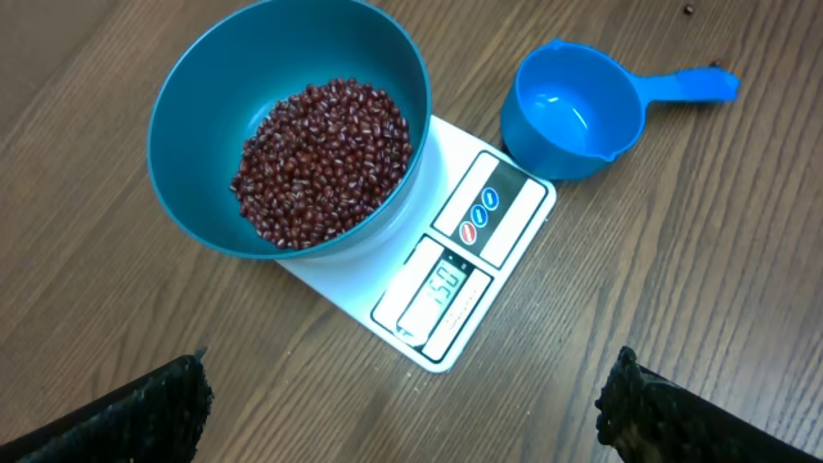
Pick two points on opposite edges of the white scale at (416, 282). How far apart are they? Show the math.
Real size: about 15.1 cm
Edges: (360, 323), (486, 144)
Size in the image = sqrt((486 - 360)^2 + (323 - 144)^2) = 219 px
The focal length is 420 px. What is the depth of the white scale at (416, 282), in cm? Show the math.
Depth = focal length * real size / size in the image = 420 * 15.1 / 219 = 29.0 cm
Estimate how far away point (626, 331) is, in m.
0.267
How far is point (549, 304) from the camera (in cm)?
27.9
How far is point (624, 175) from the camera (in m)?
0.296
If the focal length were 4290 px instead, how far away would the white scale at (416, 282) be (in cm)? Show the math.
Depth = focal length * real size / size in the image = 4290 * 15.1 / 219 = 295.8 cm
